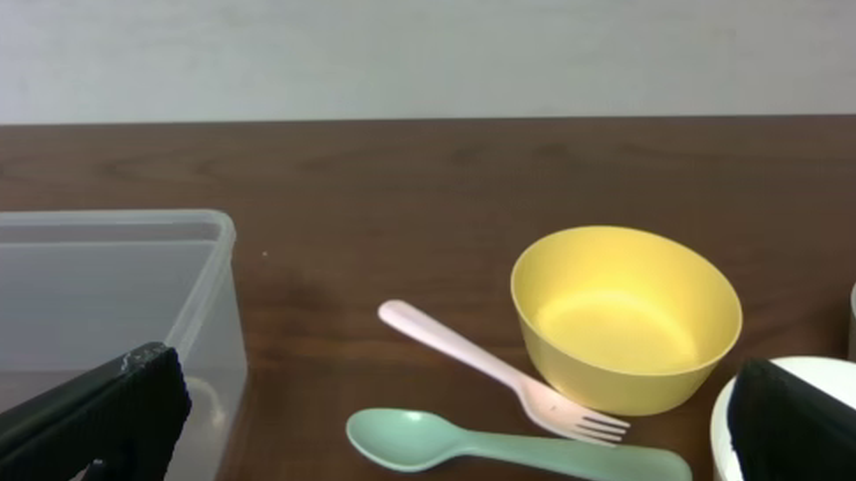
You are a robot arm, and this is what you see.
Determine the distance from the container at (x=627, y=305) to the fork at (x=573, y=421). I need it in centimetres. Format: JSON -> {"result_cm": 9.9}
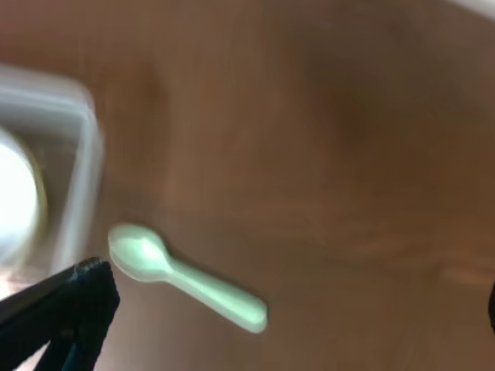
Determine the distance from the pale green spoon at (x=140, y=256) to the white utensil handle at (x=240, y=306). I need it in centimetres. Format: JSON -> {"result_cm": 10.3}
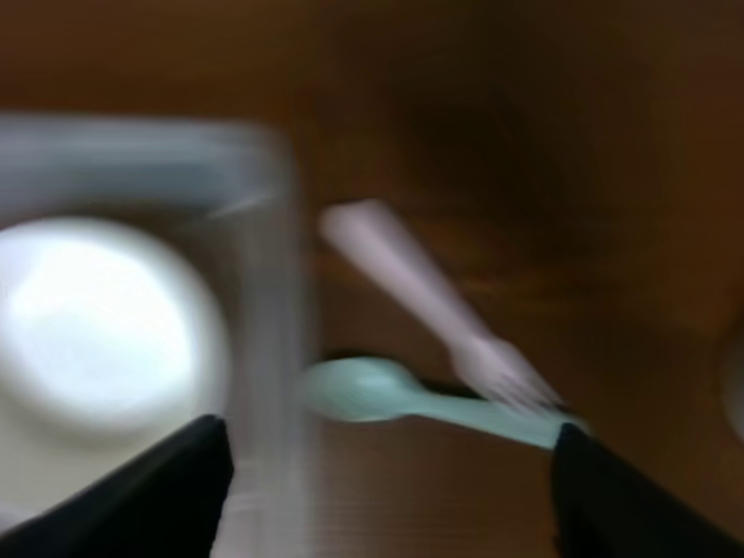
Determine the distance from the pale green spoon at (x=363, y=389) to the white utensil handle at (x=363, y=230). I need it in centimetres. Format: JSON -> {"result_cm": 8.7}
